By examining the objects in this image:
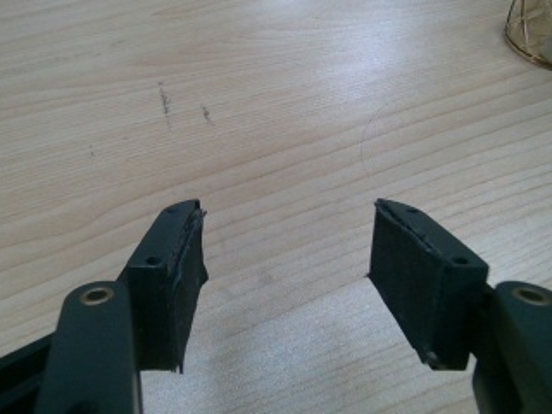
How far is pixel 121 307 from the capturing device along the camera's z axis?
6.3cm

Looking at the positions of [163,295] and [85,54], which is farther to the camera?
[85,54]

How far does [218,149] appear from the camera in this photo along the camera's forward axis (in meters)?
0.189

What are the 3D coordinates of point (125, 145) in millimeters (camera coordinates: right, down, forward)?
(-80, -32, 192)

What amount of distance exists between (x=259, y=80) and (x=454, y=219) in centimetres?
12.9

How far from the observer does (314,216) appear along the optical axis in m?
0.166

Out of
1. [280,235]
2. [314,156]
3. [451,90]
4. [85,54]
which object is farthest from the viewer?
[85,54]

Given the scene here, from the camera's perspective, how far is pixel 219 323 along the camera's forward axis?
0.457 ft

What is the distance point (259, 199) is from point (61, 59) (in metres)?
0.176

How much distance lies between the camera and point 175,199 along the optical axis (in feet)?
0.565

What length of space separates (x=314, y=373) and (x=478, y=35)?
8.88 inches

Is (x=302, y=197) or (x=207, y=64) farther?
(x=207, y=64)

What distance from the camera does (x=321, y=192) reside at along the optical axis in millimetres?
173

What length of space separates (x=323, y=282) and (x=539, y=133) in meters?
0.134

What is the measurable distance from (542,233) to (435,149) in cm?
5.7

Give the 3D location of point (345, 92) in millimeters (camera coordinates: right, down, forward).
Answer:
(38, -64, 211)

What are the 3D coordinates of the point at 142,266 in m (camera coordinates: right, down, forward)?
(-0.025, 0.011, 0.069)

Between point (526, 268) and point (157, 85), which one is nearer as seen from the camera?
point (526, 268)

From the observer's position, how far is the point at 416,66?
22.3 centimetres

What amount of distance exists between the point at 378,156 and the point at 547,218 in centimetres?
7.3

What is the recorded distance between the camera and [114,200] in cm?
17.2

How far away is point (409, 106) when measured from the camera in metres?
0.204

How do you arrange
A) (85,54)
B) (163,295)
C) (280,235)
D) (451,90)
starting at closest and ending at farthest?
(163,295) < (280,235) < (451,90) < (85,54)
